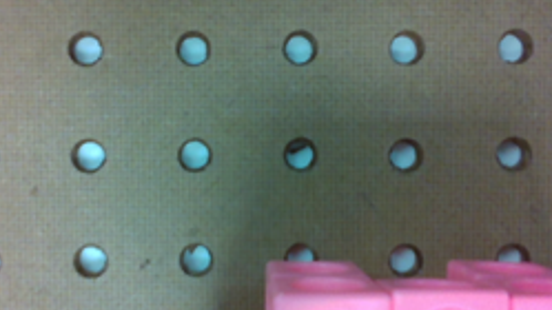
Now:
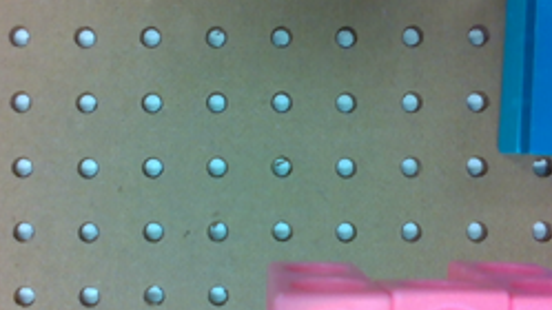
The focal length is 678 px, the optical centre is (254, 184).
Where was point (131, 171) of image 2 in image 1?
[54, 162]
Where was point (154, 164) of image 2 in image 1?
[91, 151]
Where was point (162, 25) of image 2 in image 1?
out of view
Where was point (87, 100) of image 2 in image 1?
out of view
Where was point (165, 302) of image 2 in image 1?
out of view
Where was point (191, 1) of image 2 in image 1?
out of view
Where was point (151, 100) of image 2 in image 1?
[87, 46]
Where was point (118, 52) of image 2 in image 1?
out of view
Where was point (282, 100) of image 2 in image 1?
[301, 46]
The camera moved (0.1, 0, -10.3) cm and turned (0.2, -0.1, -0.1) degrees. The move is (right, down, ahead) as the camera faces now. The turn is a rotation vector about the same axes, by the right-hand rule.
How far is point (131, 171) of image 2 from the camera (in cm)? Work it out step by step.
Same point in image 1: (54, 162)
Lens distortion: small
Without the rotation = (54, 162) rotated by (-0.2, 0.1, 0.1) degrees = (55, 164)
Disparity in x = 55 - 131 = -76 px
Pixels from centre = 55 - 254 = -199 px
Depth = (focal length * move right - pixels from centre * move ahead) / disparity = (678 * 0.1 - (-199) * (-10.3)) / (-76) = (67.8 - 2049.7) / (-76) = -1981.9 / (-76) = 26.1 cm
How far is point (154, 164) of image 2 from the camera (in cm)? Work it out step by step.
Same point in image 1: (91, 151)
Lens distortion: small
Without the rotation = (91, 151) rotated by (-0.2, 0.1, 0.1) degrees = (92, 153)
Disparity in x = 92 - 154 = -62 px
Pixels from centre = 92 - 254 = -162 px
Depth = (focal length * move right - pixels from centre * move ahead) / disparity = (678 * 0.1 - (-162) * (-10.3)) / (-62) = (67.8 - 1668.6) / (-62) = -1600.8 / (-62) = 25.8 cm
